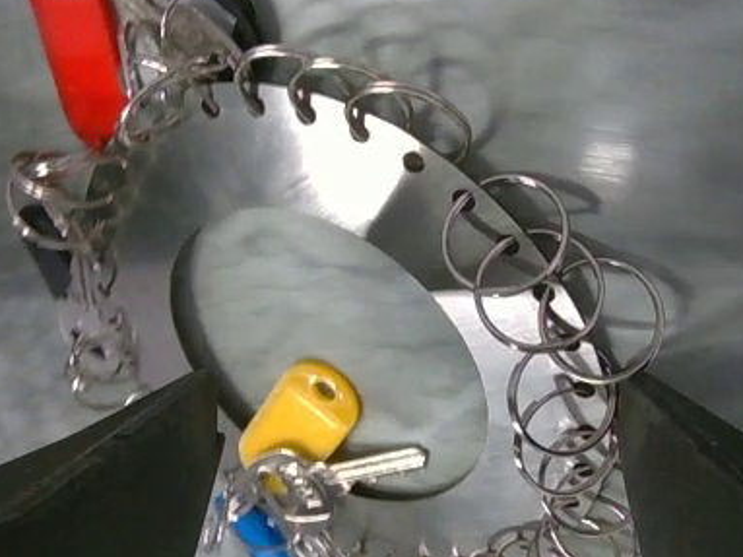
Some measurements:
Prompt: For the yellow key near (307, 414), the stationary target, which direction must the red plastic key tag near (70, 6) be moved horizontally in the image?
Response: right

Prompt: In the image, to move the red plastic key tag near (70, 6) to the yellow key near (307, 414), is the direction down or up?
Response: down

